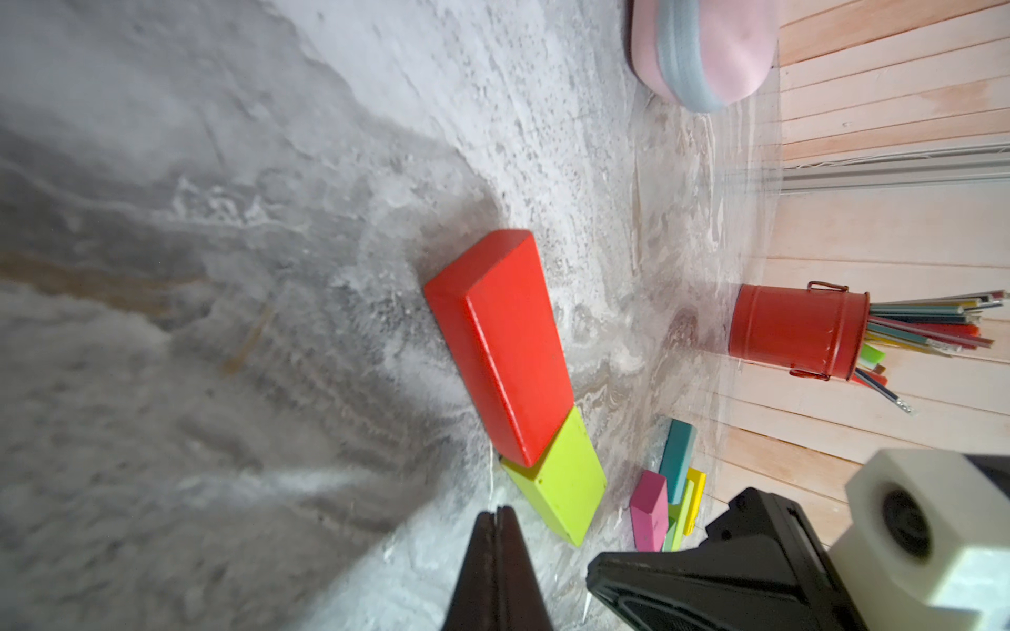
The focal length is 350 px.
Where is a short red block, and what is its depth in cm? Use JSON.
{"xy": [489, 298], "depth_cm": 8.1}
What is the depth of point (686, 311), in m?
0.270
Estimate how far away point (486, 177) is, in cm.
9.4
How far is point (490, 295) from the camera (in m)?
0.081
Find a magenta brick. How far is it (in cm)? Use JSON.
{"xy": [650, 511], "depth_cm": 22.7}
